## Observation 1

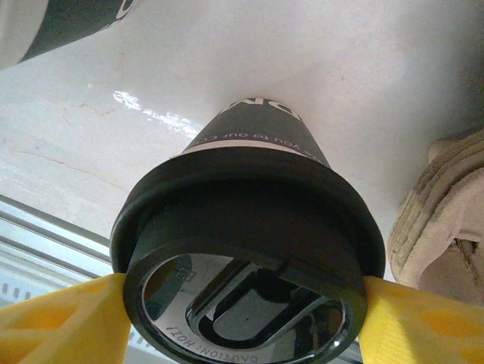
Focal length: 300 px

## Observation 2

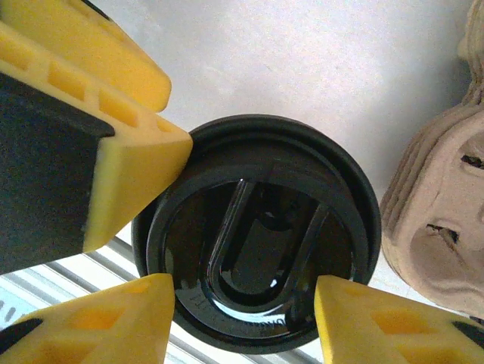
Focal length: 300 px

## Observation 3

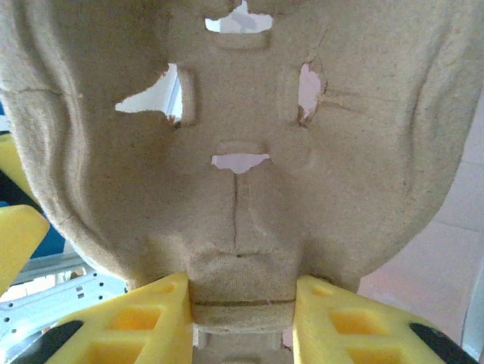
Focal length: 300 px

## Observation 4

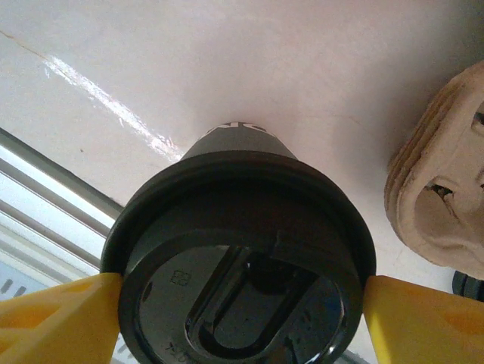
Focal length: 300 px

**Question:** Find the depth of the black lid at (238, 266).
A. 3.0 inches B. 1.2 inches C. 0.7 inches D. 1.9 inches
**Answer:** A. 3.0 inches

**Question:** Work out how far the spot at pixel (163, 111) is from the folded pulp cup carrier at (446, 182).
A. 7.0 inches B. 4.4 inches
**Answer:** A. 7.0 inches

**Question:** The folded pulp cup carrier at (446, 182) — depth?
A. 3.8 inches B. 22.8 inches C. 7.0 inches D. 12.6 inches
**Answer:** C. 7.0 inches

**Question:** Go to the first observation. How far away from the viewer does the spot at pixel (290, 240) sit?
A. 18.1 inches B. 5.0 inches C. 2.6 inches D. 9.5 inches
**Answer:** C. 2.6 inches

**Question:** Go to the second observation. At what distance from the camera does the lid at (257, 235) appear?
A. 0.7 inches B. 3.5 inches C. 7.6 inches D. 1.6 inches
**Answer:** B. 3.5 inches

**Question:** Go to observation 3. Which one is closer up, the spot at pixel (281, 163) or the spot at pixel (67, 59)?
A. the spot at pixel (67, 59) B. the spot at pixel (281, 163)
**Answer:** A. the spot at pixel (67, 59)

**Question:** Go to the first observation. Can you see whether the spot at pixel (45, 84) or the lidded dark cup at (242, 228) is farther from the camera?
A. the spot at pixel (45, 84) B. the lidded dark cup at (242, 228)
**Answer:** A. the spot at pixel (45, 84)

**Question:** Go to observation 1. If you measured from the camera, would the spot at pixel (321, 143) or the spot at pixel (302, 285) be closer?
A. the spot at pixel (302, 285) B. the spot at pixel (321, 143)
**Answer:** A. the spot at pixel (302, 285)

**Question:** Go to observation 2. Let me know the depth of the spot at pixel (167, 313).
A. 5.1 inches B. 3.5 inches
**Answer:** B. 3.5 inches

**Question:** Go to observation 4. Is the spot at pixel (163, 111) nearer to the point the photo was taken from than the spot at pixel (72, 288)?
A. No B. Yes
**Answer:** A. No

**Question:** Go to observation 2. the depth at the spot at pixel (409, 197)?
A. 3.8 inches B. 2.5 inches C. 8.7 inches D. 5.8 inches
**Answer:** D. 5.8 inches

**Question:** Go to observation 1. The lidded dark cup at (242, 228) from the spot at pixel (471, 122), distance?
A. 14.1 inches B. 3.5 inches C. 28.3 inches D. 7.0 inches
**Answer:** D. 7.0 inches

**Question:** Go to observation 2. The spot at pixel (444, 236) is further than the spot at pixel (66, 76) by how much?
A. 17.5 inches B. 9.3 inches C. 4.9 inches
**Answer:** C. 4.9 inches

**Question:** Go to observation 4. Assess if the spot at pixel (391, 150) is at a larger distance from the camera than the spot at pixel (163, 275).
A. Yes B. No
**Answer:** A. Yes

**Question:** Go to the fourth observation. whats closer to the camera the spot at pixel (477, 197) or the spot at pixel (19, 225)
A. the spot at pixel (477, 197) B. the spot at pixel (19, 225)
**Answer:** A. the spot at pixel (477, 197)

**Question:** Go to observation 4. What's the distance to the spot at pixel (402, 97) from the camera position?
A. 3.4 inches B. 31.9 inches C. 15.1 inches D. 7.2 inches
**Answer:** D. 7.2 inches

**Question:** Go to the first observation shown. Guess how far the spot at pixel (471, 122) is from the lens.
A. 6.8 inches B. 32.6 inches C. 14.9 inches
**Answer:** A. 6.8 inches

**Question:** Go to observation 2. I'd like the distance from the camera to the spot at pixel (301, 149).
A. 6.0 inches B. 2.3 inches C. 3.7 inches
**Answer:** C. 3.7 inches

